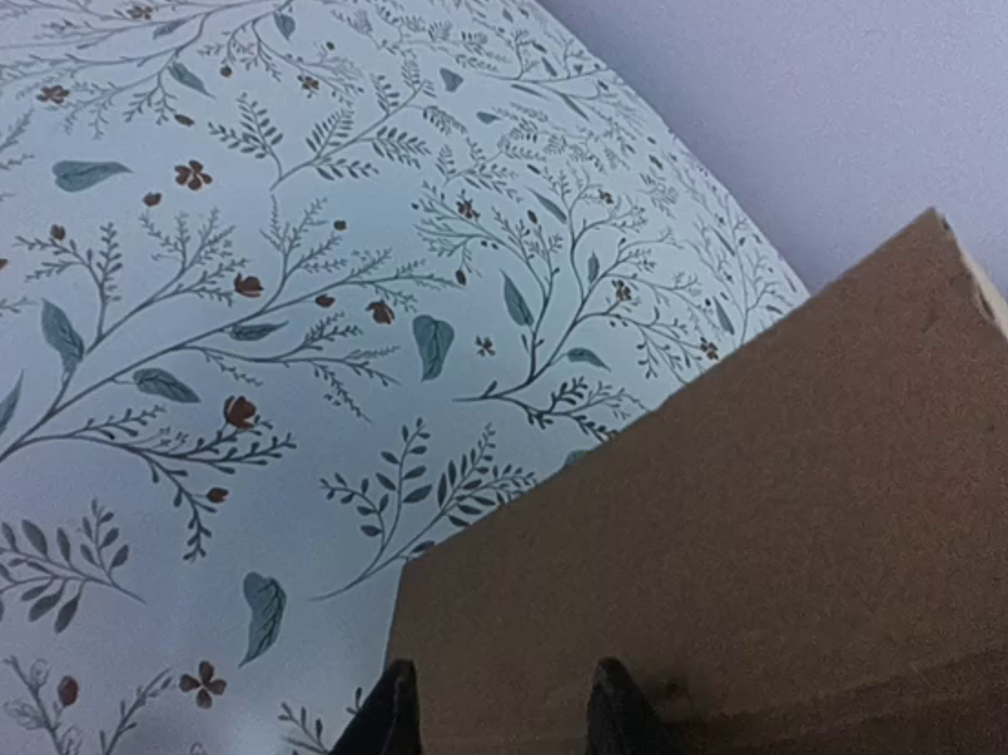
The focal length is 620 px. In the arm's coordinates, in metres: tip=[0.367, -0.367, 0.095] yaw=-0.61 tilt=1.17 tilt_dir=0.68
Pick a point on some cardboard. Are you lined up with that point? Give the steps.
Cardboard: pixel (828, 555)
Spot straight below the gripper: (326, 717)
Error right in the picture ≈ 0.014 m
Error up in the picture ≈ 0.008 m
Picture right, in the arm's axes = (cos(yaw), sin(yaw)) = (cos(-0.61), sin(-0.61)) = (0.820, -0.573)
Picture up, in the arm's axes = (-sin(yaw), cos(yaw)) = (0.573, 0.820)
Move = error right · picture right + error up · picture up = 0.014 · (0.820, -0.573) + 0.008 · (0.573, 0.820) = (0.016, -0.001) m
New position = tip + move = (0.367, -0.367) + (0.016, -0.001) = (0.383, -0.368) m
Length of the move = √(0.016² + (-0.001)²) = 0.016 m
Lined up (within 0.02 m)? 0.016 < 0.02, so yes
